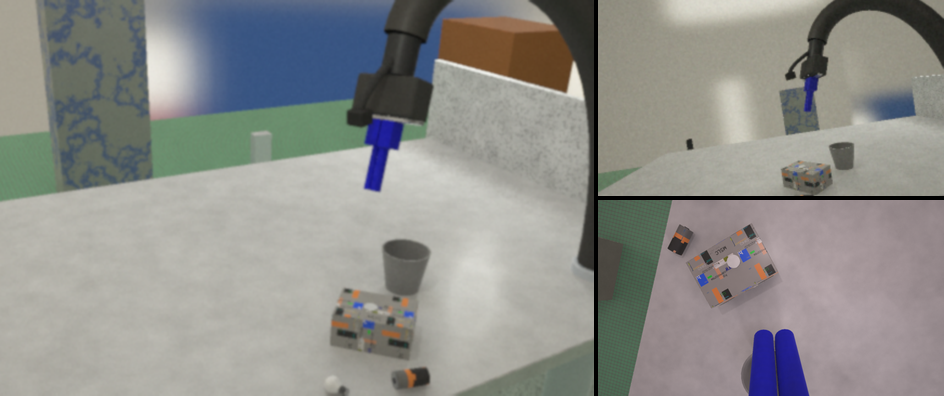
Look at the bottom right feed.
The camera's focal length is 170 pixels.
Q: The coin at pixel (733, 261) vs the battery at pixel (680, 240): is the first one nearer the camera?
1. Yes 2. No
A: 1. Yes
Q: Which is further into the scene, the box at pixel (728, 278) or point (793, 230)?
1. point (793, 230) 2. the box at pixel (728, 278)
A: 1. point (793, 230)
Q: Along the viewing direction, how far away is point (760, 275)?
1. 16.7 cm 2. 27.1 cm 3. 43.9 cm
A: 2. 27.1 cm
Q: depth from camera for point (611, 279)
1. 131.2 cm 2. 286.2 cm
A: 1. 131.2 cm
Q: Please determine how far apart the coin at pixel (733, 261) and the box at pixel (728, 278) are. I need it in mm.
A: 28 mm.
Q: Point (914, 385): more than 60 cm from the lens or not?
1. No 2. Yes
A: 1. No
